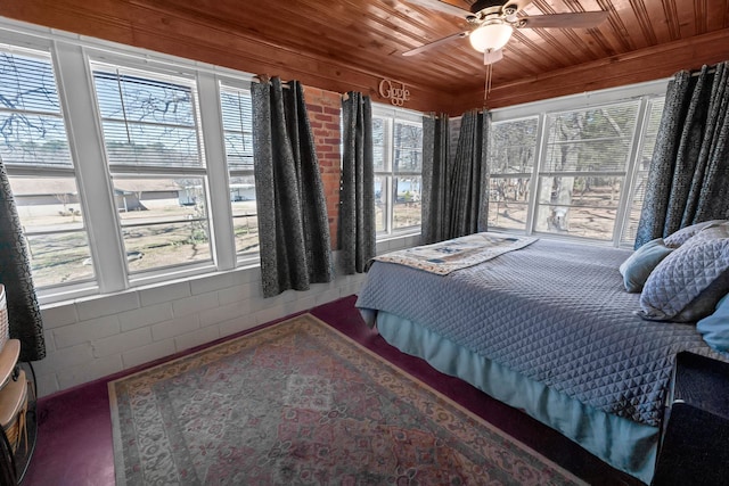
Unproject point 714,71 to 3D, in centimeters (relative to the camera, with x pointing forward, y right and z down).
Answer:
(212, 250, -123)

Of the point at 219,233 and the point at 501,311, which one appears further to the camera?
the point at 219,233

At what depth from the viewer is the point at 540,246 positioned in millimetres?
2529

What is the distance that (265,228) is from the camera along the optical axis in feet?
7.51

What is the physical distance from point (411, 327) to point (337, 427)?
78cm

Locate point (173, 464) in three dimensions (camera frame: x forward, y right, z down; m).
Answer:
(1.28, -0.82, 0.96)

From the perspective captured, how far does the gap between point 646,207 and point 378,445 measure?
9.22ft

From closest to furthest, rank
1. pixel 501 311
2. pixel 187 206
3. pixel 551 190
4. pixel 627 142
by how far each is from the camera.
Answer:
pixel 501 311 → pixel 187 206 → pixel 627 142 → pixel 551 190

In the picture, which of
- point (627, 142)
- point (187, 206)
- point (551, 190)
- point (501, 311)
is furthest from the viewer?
point (551, 190)

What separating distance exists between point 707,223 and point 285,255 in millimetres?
2745

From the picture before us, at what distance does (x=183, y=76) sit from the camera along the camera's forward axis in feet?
6.42

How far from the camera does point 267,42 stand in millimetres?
2203

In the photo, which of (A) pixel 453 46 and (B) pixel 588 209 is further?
(B) pixel 588 209

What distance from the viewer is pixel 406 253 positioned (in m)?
2.25

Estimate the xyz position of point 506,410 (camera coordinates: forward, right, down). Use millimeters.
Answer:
(1576, 754, 890)

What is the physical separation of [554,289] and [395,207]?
2222mm

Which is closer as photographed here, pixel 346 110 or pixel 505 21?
pixel 505 21

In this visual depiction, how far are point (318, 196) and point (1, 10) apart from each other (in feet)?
6.19

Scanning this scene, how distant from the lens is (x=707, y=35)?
84.2 inches

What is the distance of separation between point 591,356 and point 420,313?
0.87m

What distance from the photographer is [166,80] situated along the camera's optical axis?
193 cm

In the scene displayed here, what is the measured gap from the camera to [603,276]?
173 cm

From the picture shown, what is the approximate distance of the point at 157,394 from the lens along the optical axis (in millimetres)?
1692
